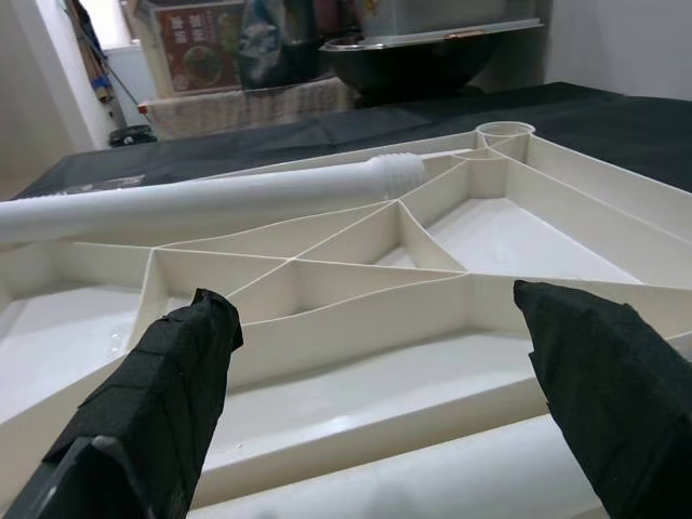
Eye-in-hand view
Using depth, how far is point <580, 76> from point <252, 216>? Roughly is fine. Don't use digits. sixty-five centimetres
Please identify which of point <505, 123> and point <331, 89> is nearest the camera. point <505, 123>
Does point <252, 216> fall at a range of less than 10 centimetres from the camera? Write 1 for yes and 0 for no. 0
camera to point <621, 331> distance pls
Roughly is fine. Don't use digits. seven centimetres
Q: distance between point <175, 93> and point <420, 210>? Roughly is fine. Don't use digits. ninety-one centimetres
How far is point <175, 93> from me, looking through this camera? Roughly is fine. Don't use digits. one hundred two centimetres
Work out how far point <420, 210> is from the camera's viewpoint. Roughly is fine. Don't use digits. thirty-two centimetres
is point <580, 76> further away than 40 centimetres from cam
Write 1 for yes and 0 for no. 1
